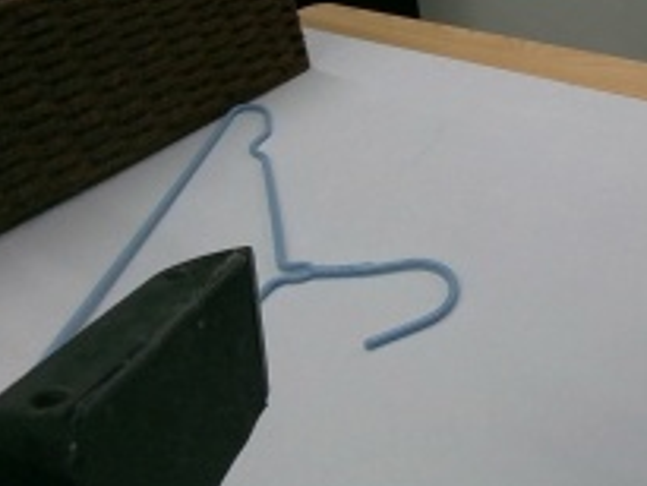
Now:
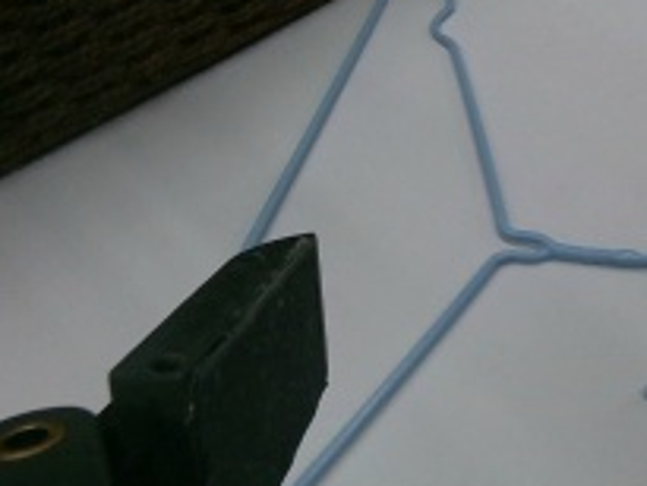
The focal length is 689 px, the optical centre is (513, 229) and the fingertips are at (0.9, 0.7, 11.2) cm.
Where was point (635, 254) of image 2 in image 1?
[371, 264]
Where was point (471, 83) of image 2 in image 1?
[275, 180]
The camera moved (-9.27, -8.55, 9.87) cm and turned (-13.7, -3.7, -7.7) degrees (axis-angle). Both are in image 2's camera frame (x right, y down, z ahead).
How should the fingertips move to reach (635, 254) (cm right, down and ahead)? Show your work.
Same point in image 1: (371, 264)
Lens distortion: small
With the camera's turn undone = (371, 264) rotated by (13.7, 3.7, 7.7) degrees = (422, 82)
Shift in x = 422 - 635 = -213 px
Pixels from centre = 422 - 513 = -91 px
Depth = (focal length * move right - pixels from centre * move ahead) / shift = (689 * (-9.27) - (-91) * 9.87) / (-213) = (-6387.03 - (-898.17)) / (-213) = -5488.86 / (-213) = 25.8 cm
Right of the camera = (x - centre x) * depth / focal length = (635 - 513) * 25.8 / 689 = 4.6 cm
Down from the camera = (y - centre y) * depth / focal length = (254 - 229) * 25.8 / 689 = 0.9 cm
From the fingertips = (right, down, depth) - fingertips = (4.6, 0.9, 25.8) - (0.9, 0.7, 11.2) = (3.7, 0.2, 14.6) cm
Between the fingers? no
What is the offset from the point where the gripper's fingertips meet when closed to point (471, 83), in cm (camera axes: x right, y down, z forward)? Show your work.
Same point in image 1: (275, 180)
Lens distortion: small
With the camera's turn undone = (275, 180) rotated by (13.7, 3.7, 7.7) degrees = (333, -19)
Shift in x = 333 - 471 = -138 px
Pixels from centre = 333 - 513 = -180 px
Depth = (focal length * move right - pixels from centre * move ahead) / shift = (689 * (-9.27) - (-180) * 9.87) / (-138) = (-6387.03 - (-1776.6)) / (-138) = -4610.43 / (-138) = 33.4 cm
Right of the camera = (x - centre x) * depth / focal length = (471 - 513) * 33.4 / 689 = -2.0 cm
Down from the camera = (y - centre y) * depth / focal length = (83 - 229) * 33.4 / 689 = -7.1 cm
From the fingertips = (right, down, depth) - fingertips = (-2.0, -7.1, 33.4) - (0.9, 0.7, 11.2) = (-2.9, -7.8, 22.2) cm
Between the fingers? no
